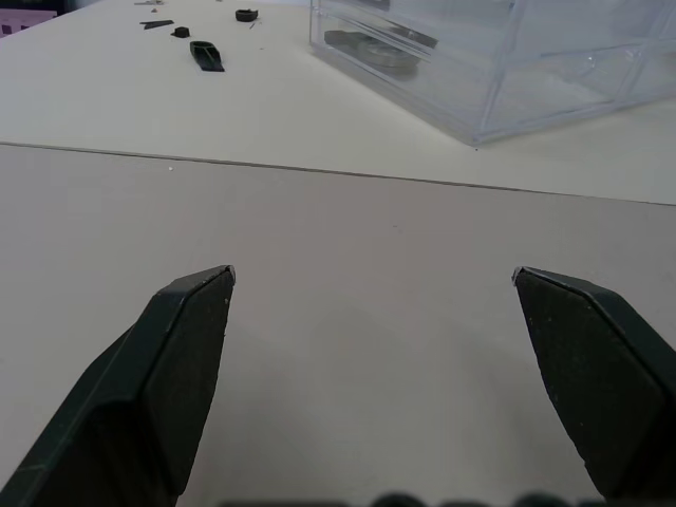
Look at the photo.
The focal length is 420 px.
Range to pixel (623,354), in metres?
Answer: 0.065 metres
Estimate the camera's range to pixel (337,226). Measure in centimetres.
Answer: 16.9 centimetres
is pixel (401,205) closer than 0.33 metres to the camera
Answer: yes
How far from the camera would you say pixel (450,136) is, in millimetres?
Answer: 247 millimetres
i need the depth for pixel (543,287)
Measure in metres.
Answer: 0.088 metres
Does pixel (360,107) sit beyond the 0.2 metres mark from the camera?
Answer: yes
